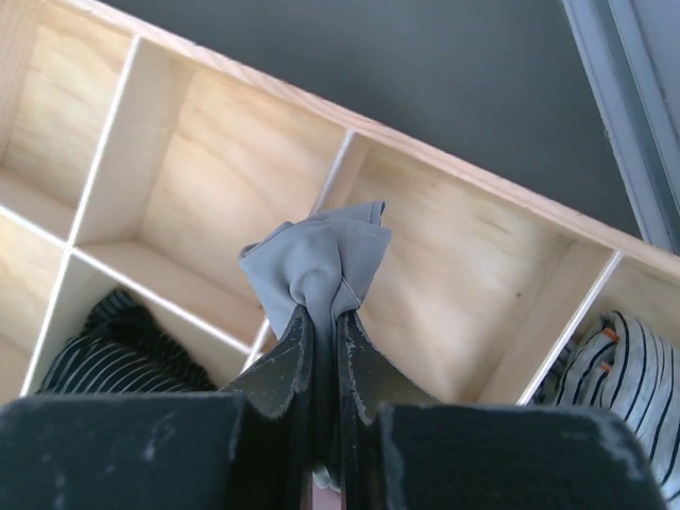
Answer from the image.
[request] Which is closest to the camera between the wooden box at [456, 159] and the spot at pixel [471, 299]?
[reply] The wooden box at [456, 159] is closer to the camera.
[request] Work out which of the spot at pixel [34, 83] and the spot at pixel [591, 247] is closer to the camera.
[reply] The spot at pixel [591, 247], it seems.
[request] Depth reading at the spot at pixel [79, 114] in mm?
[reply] The depth is 242 mm.
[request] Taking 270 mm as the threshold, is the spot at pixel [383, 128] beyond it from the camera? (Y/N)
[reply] N.
